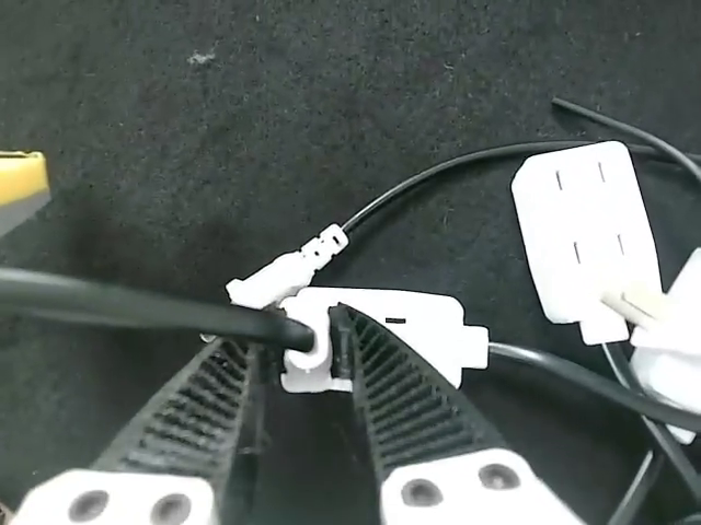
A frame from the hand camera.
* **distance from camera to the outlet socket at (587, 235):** 0.141 m
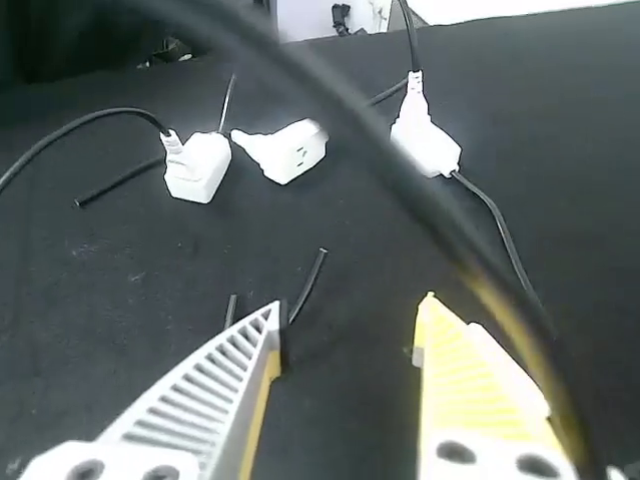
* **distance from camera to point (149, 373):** 0.235 m
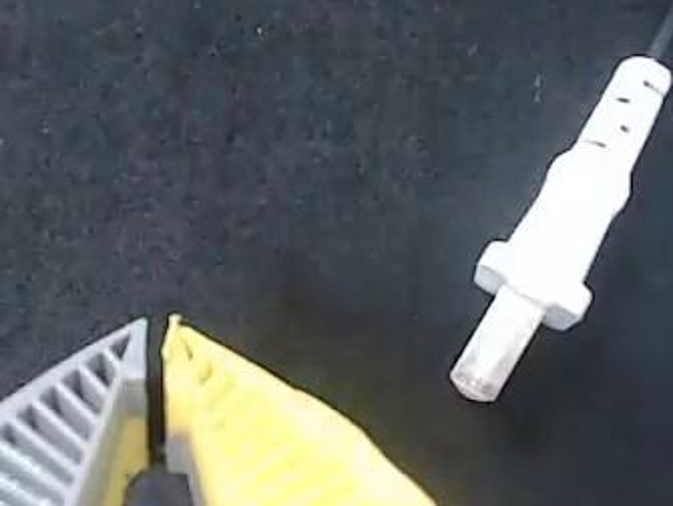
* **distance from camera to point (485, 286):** 0.136 m
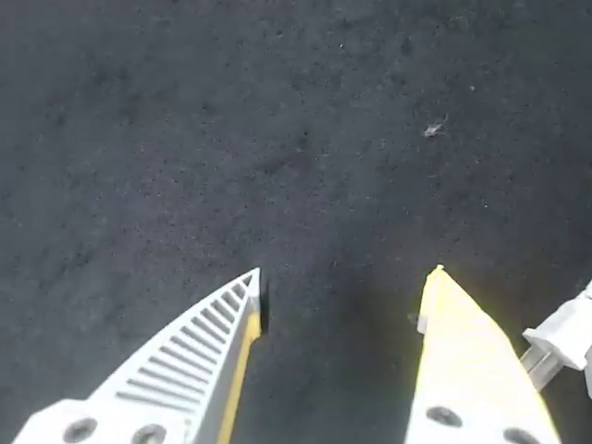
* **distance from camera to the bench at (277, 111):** 0.181 m
